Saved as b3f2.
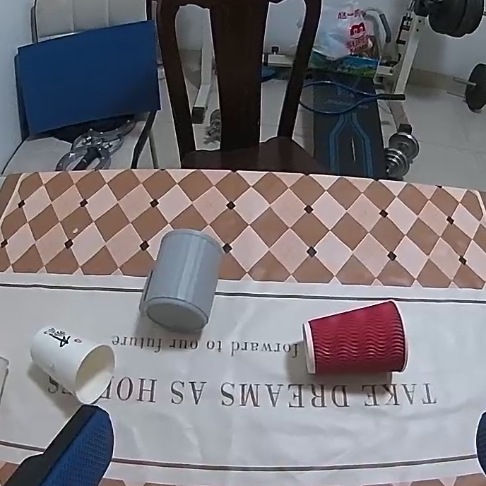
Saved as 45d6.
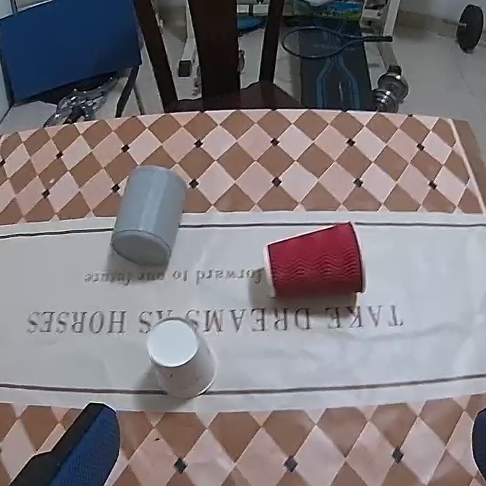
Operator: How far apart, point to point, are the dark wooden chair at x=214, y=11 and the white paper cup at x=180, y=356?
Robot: 0.966 metres
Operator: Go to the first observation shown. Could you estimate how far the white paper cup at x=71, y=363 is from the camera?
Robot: 0.420 metres
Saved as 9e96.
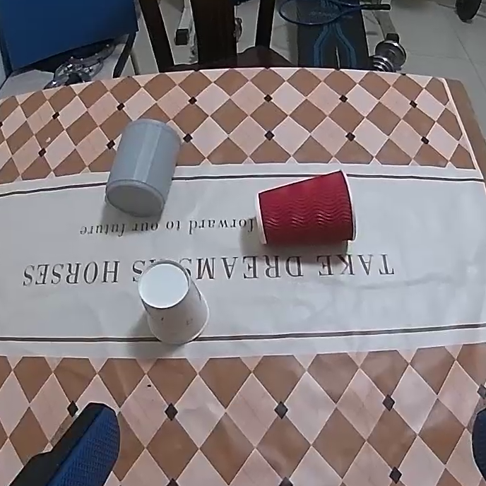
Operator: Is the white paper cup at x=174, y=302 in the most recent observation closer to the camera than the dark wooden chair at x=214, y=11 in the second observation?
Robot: yes
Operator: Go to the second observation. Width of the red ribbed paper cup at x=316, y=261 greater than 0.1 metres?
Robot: no
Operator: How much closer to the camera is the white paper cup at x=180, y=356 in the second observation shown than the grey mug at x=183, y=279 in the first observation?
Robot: 0.078 metres
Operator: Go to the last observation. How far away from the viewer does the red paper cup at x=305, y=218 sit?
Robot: 0.485 metres
